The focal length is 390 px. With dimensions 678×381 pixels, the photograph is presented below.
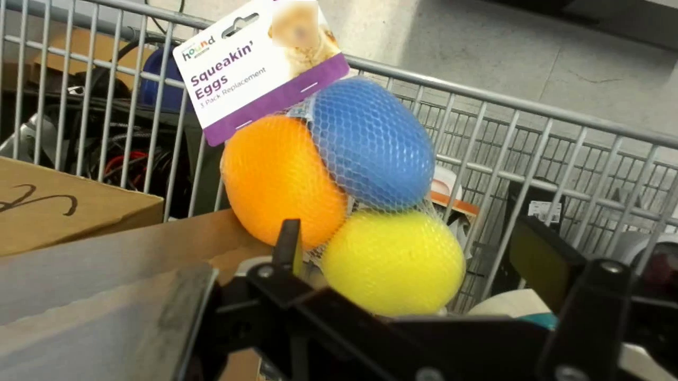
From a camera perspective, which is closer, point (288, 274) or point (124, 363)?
point (288, 274)

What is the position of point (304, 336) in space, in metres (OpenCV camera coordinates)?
(-0.008, 0.035, 0.092)

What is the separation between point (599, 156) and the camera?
30.25 inches

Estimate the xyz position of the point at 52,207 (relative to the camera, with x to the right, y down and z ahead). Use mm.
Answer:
(-177, 11, 240)

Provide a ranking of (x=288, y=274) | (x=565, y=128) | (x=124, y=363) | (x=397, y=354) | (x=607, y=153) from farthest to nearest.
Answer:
(x=565, y=128) > (x=607, y=153) > (x=124, y=363) > (x=288, y=274) > (x=397, y=354)

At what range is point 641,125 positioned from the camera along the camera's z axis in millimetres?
838

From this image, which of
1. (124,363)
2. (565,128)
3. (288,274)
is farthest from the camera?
(565,128)

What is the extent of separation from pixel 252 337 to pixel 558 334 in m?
0.079

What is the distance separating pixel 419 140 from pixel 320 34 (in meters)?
0.093

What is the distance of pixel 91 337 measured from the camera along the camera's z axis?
0.177 m

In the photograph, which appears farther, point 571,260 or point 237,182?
point 237,182

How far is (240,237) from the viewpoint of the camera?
9.96 inches

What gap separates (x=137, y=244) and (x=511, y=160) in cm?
77.6

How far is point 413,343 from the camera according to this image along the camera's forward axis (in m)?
0.076

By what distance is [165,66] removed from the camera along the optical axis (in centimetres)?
28.2

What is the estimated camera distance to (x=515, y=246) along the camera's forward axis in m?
0.160

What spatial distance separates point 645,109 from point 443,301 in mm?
886

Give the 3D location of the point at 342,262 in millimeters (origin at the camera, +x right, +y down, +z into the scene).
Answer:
(2, 42, 224)

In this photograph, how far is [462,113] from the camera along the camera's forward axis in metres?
0.838

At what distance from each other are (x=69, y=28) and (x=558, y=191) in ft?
1.187

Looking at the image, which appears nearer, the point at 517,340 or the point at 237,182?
the point at 517,340

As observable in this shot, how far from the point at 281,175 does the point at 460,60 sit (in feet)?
2.616

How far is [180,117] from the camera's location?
0.284m
